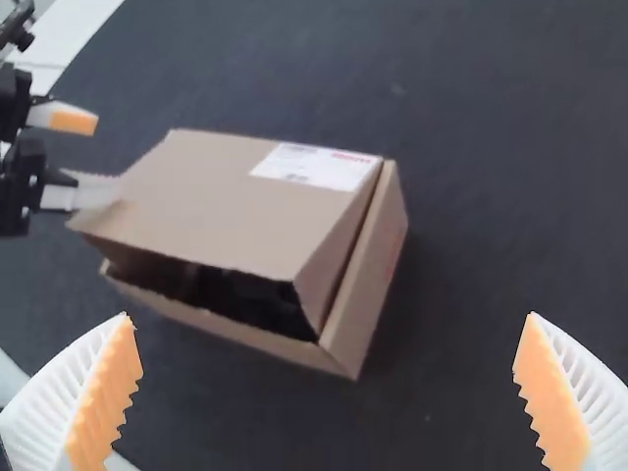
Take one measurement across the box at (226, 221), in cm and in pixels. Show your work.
Actual size ≈ 20.0 cm
Edges: (122, 187), (391, 277)
Size in pixels = √((391 − 122)² + (277 − 187)²) = 284 px
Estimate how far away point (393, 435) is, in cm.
33.9
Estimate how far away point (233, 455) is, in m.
0.356
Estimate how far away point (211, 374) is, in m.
0.388
